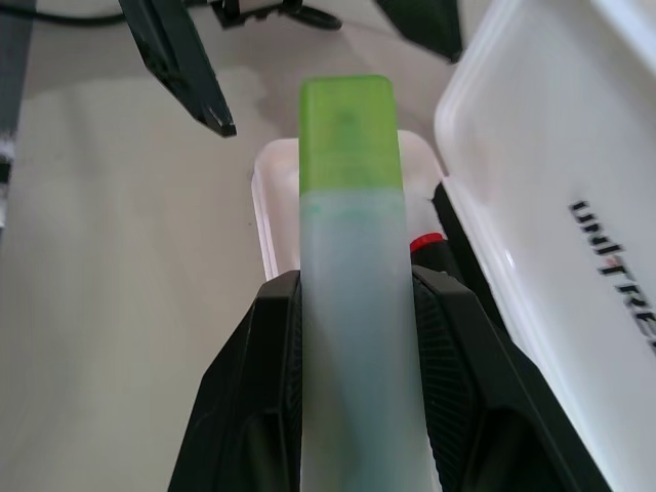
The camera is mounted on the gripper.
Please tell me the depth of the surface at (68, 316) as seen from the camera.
about 15.7 cm

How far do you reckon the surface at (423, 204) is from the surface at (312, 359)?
about 13.9 cm

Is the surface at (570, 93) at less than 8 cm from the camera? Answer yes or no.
no

